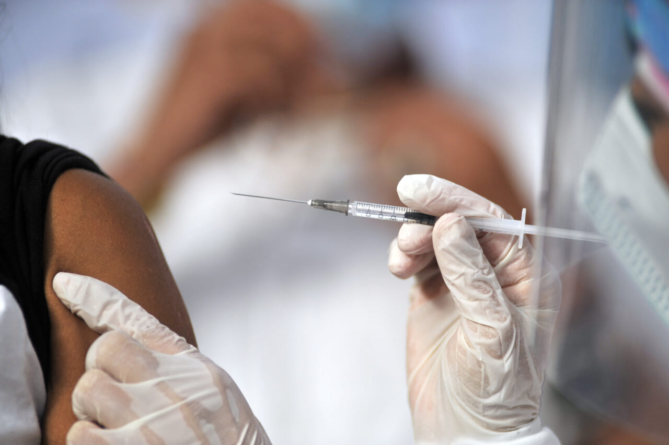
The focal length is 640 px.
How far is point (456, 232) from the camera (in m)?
0.227
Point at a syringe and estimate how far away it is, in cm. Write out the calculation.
Location: (430, 220)
Endpoints: (234, 193), (604, 241)
Size in the image = sqrt((604 - 234)**2 + (241 - 193)**2) = 373 px
True size ~ 13.9 cm
Depth = focal length * true size / size in the image = 640 * 13.9 / 373 = 23.8 cm
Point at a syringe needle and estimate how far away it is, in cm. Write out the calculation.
Location: (269, 198)
Endpoints: (230, 192), (308, 202)
Size in the image = sqrt((308 - 230)**2 + (202 - 192)**2) = 79 px
True size ~ 2.8 cm
Depth = focal length * true size / size in the image = 640 * 2.8 / 79 = 22.7 cm
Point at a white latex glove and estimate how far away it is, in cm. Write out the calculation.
Location: (473, 320)
Endpoints: (445, 180), (495, 441)
Size in the image = sqrt((495 - 445)**2 + (441 - 180)**2) = 266 px
True size ~ 10.0 cm
Depth = focal length * true size / size in the image = 640 * 10.0 / 266 = 24.1 cm
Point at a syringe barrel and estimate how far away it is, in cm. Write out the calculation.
Location: (389, 213)
Endpoints: (348, 207), (436, 219)
Size in the image = sqrt((436 - 348)**2 + (219 - 207)**2) = 89 px
True size ~ 3.4 cm
Depth = focal length * true size / size in the image = 640 * 3.4 / 89 = 24.4 cm
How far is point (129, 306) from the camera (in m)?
0.222
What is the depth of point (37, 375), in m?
0.208
